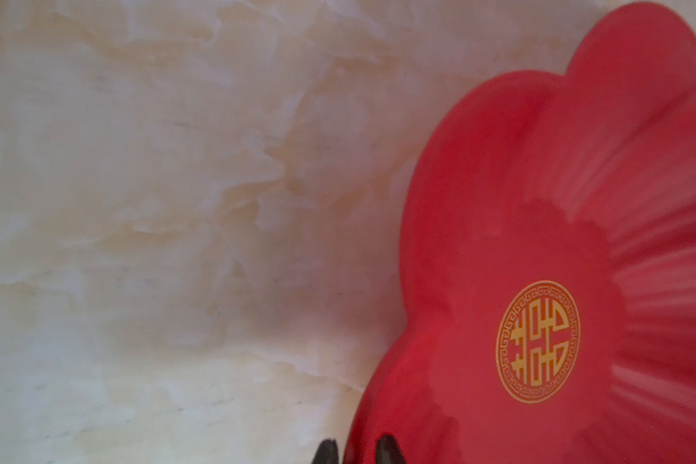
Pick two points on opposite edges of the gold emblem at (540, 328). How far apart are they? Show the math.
Real size ≈ 5.6 cm
Edges: (524, 402), (551, 281)
Size in pixels = √((551 − 524)² + (402 − 281)²) = 124 px
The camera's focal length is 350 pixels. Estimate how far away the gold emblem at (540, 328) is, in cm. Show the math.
Depth = focal length × real size ÷ size in pixels = 350 × 5.6 ÷ 124 = 15.8 cm
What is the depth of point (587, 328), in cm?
18.2
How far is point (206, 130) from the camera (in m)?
0.116
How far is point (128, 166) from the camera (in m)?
0.108
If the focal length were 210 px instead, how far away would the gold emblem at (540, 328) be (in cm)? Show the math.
Depth = focal length × real size ÷ size in pixels = 210 × 5.6 ÷ 124 = 9.5 cm
